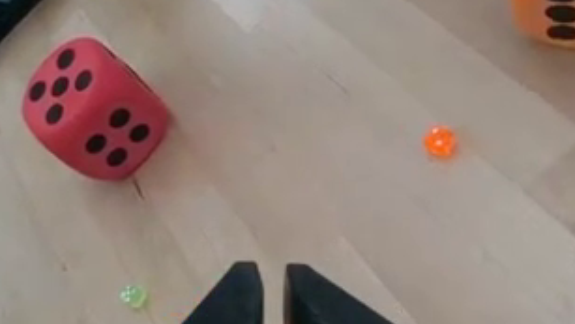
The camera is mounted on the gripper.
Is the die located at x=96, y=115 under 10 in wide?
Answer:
Yes.
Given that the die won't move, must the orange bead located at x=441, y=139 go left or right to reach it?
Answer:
Left.
